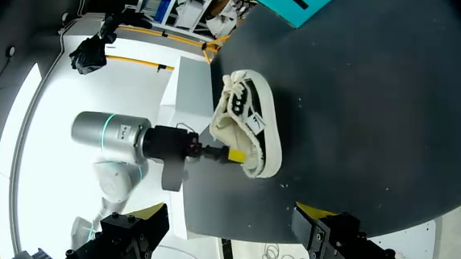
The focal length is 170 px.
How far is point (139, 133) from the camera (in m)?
0.273
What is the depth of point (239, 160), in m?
0.321
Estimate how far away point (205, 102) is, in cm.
58.4
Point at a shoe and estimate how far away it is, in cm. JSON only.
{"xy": [243, 123], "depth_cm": 29.8}
